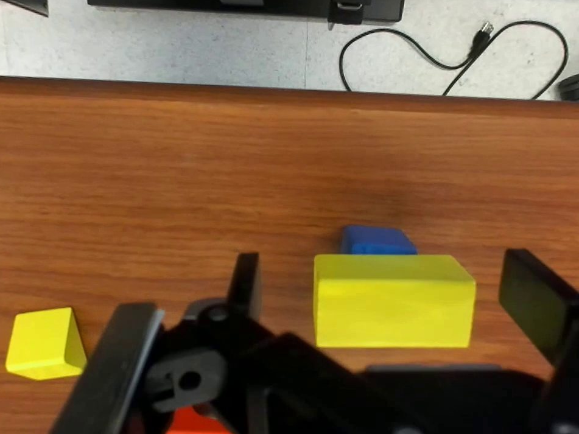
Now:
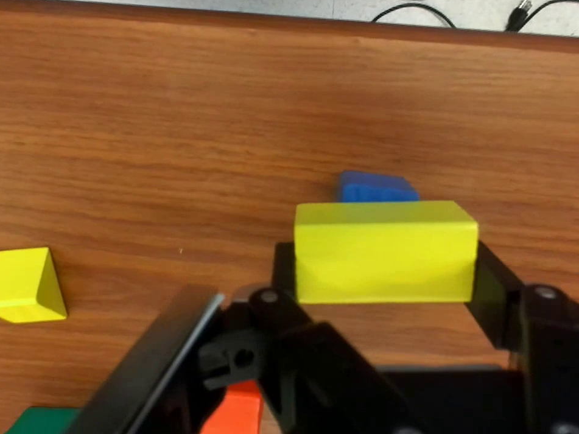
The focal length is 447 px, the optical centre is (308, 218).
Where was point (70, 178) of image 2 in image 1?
[92, 242]
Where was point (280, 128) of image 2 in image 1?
[288, 190]
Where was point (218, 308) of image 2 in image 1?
on the gripper
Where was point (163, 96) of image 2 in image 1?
[180, 166]
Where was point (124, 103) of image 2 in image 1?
[144, 173]
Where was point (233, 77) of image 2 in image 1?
[245, 147]
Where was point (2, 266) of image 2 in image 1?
[27, 327]
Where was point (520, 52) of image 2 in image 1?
[497, 118]
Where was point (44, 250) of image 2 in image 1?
[68, 310]
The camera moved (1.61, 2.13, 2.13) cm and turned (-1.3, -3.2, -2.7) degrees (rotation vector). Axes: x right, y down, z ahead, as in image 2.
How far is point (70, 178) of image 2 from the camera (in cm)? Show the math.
In image 1: (92, 242)
Lens distortion: small
Corrected for the turn = (92, 242) rotated by (1.3, 3.2, 2.7) degrees = (122, 222)
Disparity in x = 122 - 70 = 52 px
Pixels from centre = 122 - 308 = -186 px
Depth = (focal length × move right - pixels from centre × move ahead) / disparity = (447 × 1.61 - (-186) × 2.13) / 52 = (719.67 - (-396.18)) / 52 = 1115.85 / 52 = 21.5 cm
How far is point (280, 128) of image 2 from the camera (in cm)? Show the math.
In image 1: (288, 190)
Lens distortion: small
Corrected for the turn = (288, 190) rotated by (1.3, 3.2, 2.7) degrees = (315, 180)
Disparity in y = 180 - 128 = 52 px
Pixels from centre = 180 - 218 = -38 px
Depth = (focal length × move down - pixels from centre × move ahead) / disparity = (447 × 2.13 - (-38) × 2.13) / 52 = (952.11 - (-80.94)) / 52 = 1033.05 / 52 = 19.9 cm
